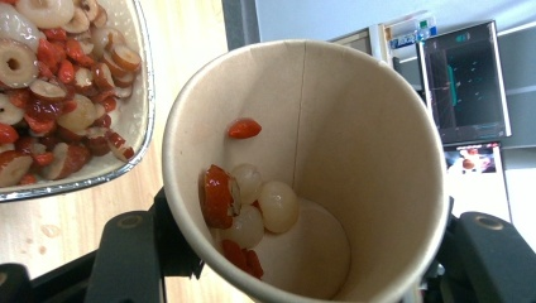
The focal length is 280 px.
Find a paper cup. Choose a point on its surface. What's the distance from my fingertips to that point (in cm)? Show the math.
Where the fingertips would meet: at (289, 167), depth ≈ 11.2 cm
Paper cup: at (347, 143), depth ≈ 12.6 cm
Ahead = object depth - fingertip depth = 12.6 - 11.2 = 1.4 cm
Right of the fingertips ≈ 2.8 cm
Down from the fingertips ≈ -1.0 cm
Distance = √(ahead² + right² + down²) = √(1.4² + 2.8² + (-1.0)²) = 3.3 cm
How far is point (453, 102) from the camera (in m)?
1.483
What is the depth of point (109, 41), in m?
0.166
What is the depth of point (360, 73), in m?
0.101
